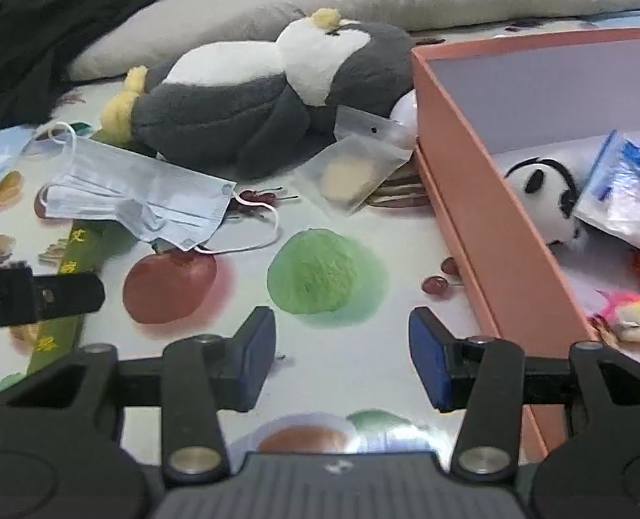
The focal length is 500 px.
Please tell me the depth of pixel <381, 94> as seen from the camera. 43.9 centimeters
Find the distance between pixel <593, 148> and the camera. 42.4 centimeters
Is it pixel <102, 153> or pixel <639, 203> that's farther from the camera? pixel <102, 153>
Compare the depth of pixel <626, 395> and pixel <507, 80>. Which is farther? pixel <507, 80>
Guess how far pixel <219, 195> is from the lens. 44.5 centimeters
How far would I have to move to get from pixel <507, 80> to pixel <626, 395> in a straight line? 38.3 centimeters
